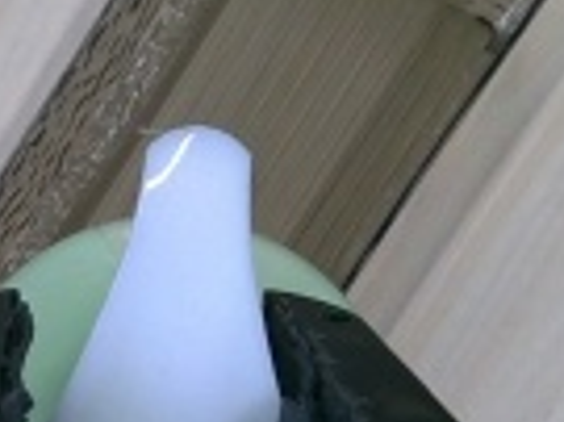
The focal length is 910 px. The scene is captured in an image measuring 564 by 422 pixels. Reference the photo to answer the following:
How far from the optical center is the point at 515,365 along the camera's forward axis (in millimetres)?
467

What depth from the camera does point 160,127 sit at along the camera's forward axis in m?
0.475

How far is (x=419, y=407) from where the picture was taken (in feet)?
0.286

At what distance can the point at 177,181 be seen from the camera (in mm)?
125

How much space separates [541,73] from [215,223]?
0.392m

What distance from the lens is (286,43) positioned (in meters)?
0.482

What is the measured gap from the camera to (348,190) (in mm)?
475

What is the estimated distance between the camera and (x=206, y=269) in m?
0.112

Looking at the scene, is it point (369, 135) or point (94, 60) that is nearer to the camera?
point (94, 60)

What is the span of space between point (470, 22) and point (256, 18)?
102mm

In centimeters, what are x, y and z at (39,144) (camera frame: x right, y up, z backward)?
(-11.1, 3.2, -41.2)

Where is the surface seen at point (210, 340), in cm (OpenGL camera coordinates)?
(-0.8, -1.5, -10.3)

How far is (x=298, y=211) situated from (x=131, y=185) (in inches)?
3.37

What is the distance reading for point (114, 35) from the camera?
0.430 metres

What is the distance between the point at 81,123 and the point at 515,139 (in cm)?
20.9

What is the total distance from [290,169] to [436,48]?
0.296ft

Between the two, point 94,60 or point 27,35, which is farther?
point 27,35

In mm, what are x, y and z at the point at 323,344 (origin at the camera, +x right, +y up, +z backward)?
(4, -15, -103)

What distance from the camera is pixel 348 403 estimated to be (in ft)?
0.288

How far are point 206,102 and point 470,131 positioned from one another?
0.128m
